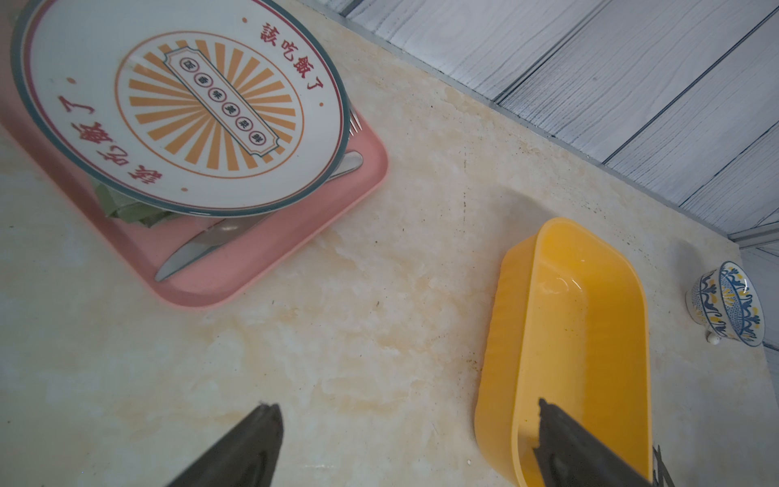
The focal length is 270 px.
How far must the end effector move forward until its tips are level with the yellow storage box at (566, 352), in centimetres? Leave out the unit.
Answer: 17.5
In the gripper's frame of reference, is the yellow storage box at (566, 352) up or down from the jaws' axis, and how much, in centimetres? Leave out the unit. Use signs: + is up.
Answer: -15.2
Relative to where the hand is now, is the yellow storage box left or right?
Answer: right
